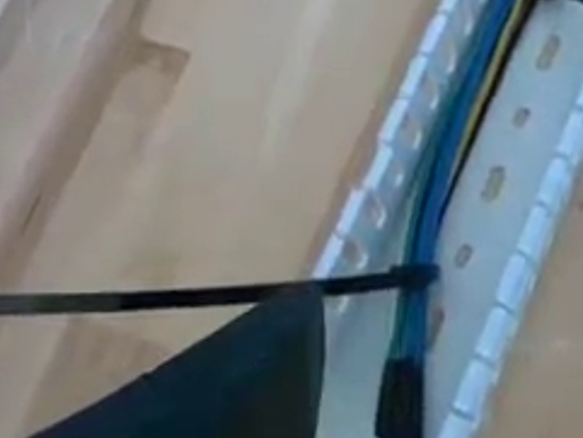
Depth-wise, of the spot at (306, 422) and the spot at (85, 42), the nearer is the spot at (306, 422).
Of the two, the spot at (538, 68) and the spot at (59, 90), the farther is the spot at (59, 90).
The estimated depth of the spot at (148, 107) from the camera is 30.8cm.
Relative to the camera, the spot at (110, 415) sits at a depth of 7.4cm.
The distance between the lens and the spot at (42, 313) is 29.7cm.
